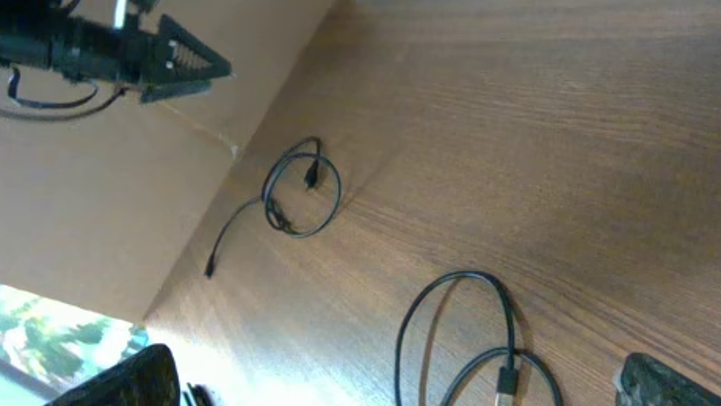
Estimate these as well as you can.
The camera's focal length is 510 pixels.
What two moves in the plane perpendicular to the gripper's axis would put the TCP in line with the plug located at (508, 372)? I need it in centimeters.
Right 8.2 centimeters and down 22.3 centimeters.
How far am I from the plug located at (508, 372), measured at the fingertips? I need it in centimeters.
Approx. 33.1 centimeters.
